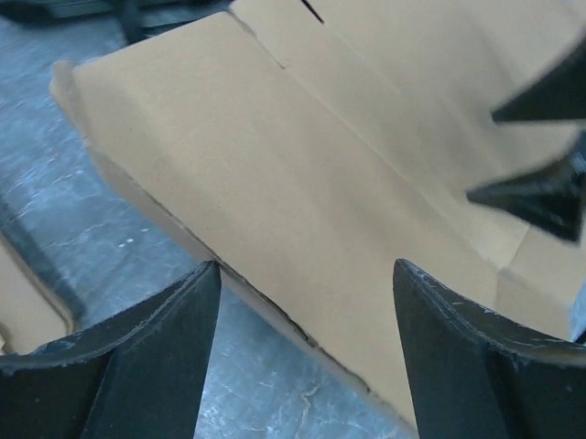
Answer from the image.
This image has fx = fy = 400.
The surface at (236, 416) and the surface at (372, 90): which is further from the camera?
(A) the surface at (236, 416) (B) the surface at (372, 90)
B

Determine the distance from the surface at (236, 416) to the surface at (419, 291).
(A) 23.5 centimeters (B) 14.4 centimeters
A

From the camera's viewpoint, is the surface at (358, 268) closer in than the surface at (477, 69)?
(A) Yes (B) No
A

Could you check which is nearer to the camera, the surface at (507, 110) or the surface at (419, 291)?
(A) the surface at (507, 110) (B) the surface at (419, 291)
B

